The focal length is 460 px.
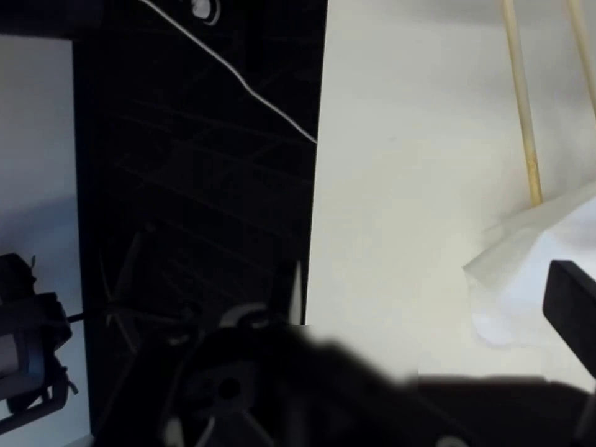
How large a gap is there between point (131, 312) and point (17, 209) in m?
0.653

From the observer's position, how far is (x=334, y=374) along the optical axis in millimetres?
88

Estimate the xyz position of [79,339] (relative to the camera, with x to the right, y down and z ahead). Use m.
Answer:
(-1.233, 0.657, 2.694)

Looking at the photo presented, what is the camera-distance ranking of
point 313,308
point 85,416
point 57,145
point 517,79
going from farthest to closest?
point 85,416 → point 57,145 → point 313,308 → point 517,79

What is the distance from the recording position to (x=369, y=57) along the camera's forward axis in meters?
0.281

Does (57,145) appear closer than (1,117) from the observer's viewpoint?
No

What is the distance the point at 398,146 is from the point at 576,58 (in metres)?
0.104

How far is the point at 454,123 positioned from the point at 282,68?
117.0 centimetres

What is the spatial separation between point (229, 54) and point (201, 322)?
3.485ft

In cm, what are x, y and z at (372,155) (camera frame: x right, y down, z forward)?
(4.8, -4.4, 29.0)

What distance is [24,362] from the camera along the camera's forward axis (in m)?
1.621

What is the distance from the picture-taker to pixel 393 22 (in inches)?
10.46

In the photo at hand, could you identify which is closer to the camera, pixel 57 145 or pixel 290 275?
pixel 290 275

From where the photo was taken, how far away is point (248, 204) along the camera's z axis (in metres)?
1.576

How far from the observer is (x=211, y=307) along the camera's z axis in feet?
6.079

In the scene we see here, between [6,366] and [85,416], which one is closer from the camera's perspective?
[6,366]

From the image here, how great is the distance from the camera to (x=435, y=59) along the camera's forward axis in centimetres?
25.2

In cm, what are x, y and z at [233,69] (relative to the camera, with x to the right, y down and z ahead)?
(-20.4, -49.7, 149.0)

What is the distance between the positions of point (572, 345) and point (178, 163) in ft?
5.850

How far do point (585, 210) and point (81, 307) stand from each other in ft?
8.465

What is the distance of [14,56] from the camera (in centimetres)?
191.6

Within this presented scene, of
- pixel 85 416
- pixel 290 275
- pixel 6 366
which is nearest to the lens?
pixel 290 275

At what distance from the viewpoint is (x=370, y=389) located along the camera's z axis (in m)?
0.084
